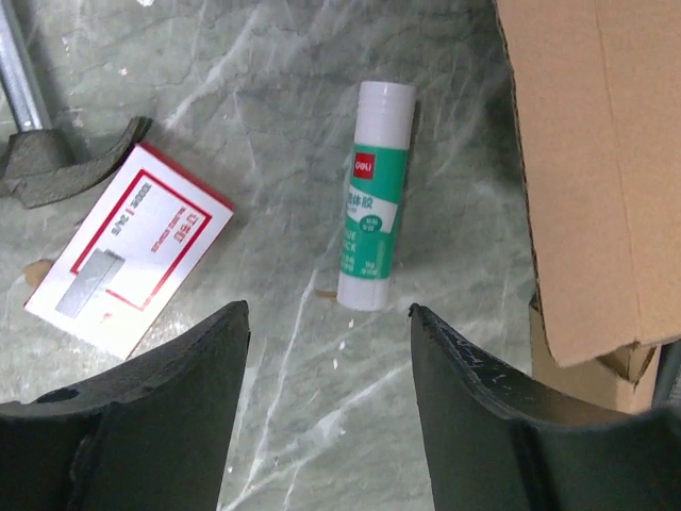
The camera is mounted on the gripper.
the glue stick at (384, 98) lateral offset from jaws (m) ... right by 0.018
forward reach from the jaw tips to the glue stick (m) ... 0.056
